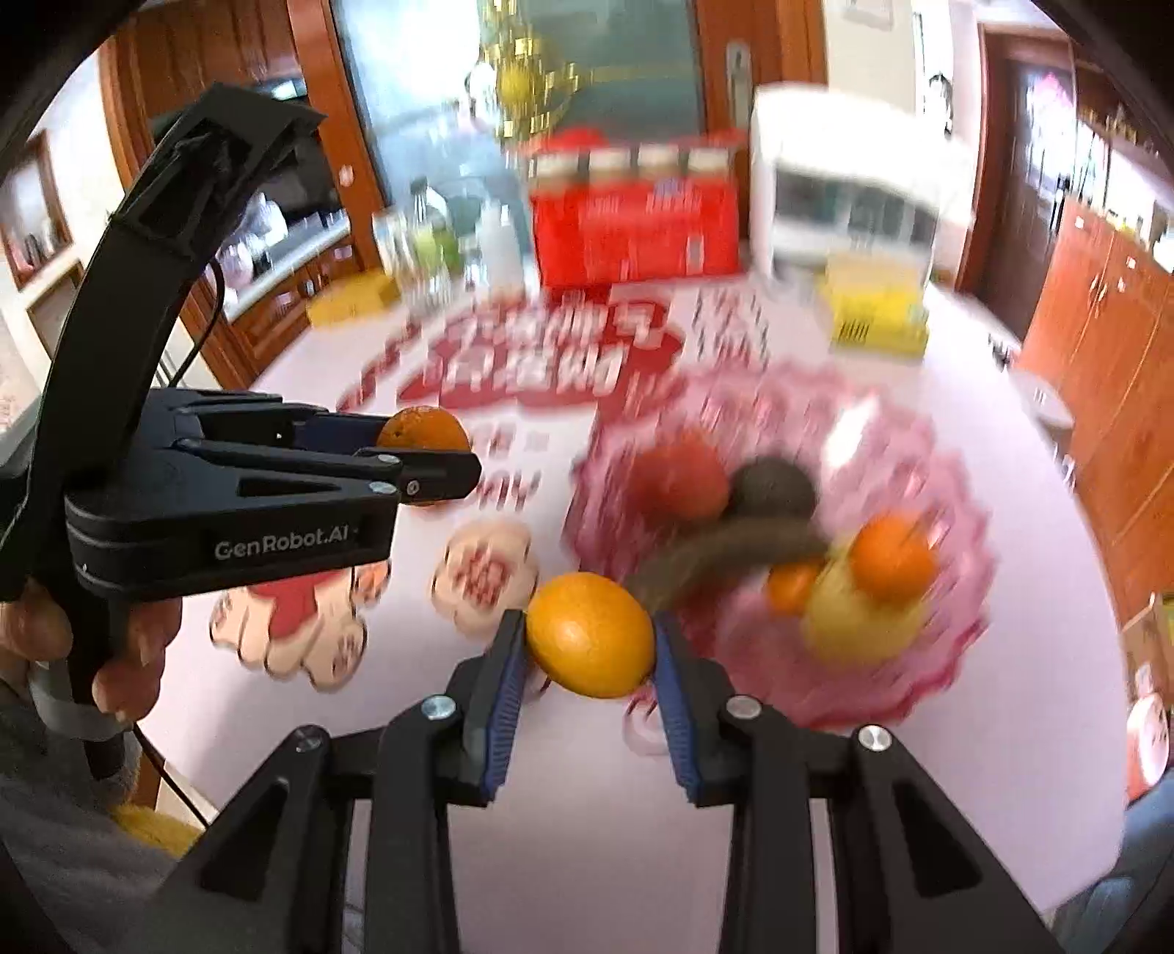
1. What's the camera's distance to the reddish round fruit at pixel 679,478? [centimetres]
24.2
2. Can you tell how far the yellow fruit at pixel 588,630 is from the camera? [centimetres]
10.2
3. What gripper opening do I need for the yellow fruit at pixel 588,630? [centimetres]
3.5
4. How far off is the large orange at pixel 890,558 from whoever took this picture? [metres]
0.160
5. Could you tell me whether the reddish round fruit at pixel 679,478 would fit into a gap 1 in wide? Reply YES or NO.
NO
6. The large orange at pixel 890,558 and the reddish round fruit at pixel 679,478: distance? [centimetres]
12.0
